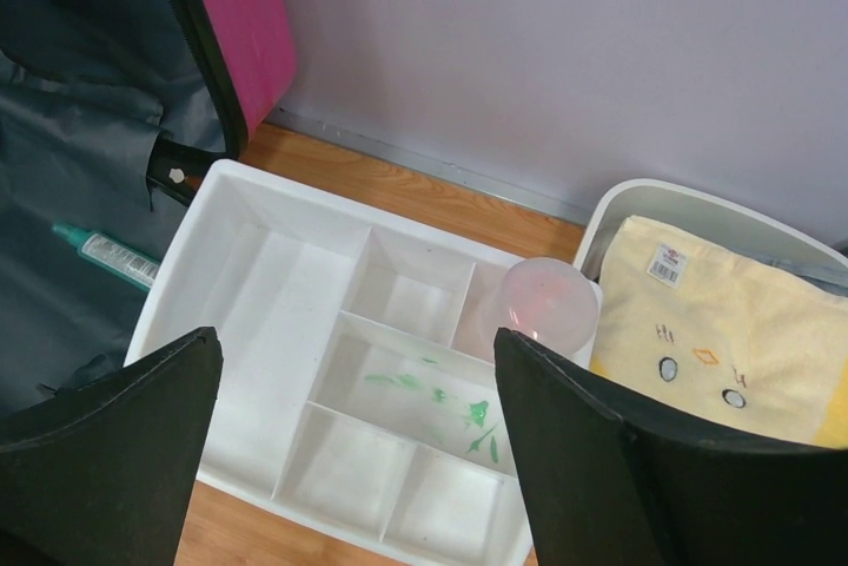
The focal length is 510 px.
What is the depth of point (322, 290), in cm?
33.3
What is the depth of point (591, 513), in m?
0.087
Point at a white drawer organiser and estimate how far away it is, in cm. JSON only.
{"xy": [266, 271], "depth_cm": 33.7}
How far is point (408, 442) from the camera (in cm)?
27.8
